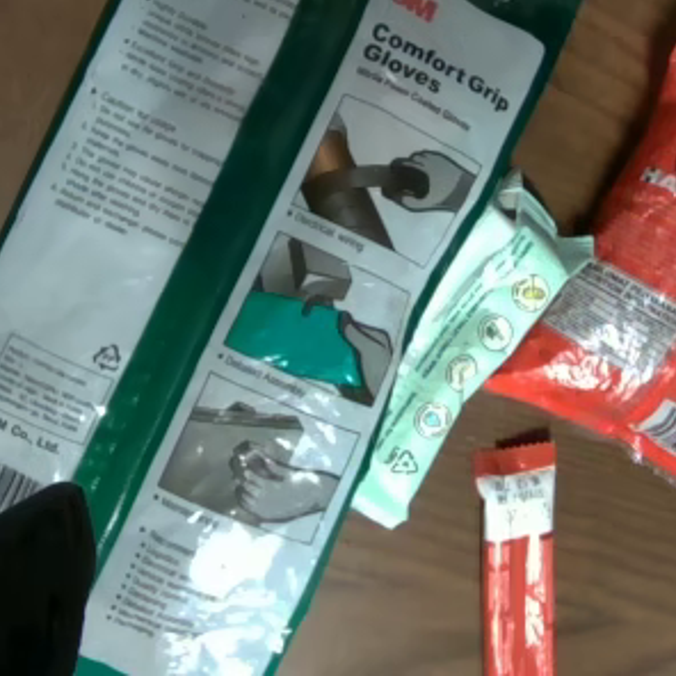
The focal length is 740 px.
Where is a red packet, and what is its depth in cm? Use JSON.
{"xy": [512, 469], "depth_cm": 28.4}
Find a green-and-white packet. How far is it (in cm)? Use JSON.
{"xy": [512, 266], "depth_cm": 25.5}
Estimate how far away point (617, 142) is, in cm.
29.3
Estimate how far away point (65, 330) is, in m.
0.23
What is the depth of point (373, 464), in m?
0.25
